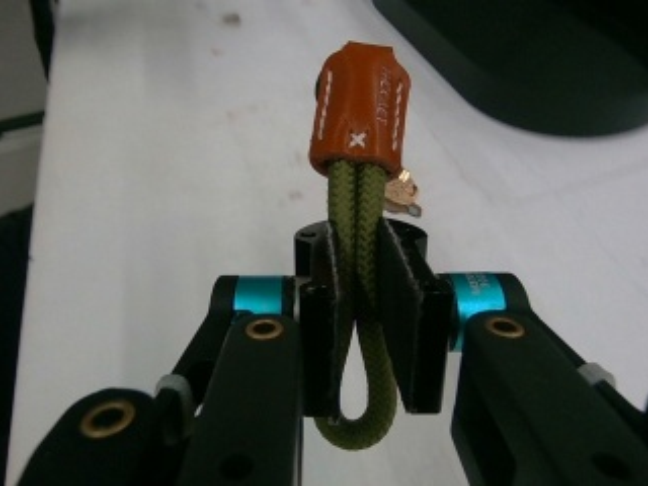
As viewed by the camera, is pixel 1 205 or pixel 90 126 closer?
pixel 90 126

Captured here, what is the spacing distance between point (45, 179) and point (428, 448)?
0.966 feet

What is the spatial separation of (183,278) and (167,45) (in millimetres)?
266

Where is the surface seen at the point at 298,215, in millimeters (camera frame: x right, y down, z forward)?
(-15, -16, 260)

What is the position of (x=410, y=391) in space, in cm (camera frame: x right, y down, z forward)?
(1.4, 2.5, 7.4)

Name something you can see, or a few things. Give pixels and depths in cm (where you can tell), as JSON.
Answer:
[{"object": "small metal clasp", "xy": [403, 191]}, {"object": "keychain", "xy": [359, 203], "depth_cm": 9.1}, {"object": "doubled olive-green cord", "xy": [355, 264]}, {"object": "orange leather sleeve", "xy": [359, 108], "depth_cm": 9.2}]

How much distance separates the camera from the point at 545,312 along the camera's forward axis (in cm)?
20.9

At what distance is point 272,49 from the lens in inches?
14.86

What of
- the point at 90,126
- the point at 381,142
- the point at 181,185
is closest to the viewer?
the point at 381,142

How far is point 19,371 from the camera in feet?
0.700

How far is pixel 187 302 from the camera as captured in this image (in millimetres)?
229

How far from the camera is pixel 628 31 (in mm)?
335

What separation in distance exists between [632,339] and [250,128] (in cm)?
25.5

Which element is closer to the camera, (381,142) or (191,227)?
(381,142)

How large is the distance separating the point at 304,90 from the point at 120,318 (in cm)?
21.2

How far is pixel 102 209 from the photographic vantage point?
0.908 ft

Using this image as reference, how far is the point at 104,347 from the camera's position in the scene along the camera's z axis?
0.714ft

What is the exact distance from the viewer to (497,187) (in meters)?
0.259
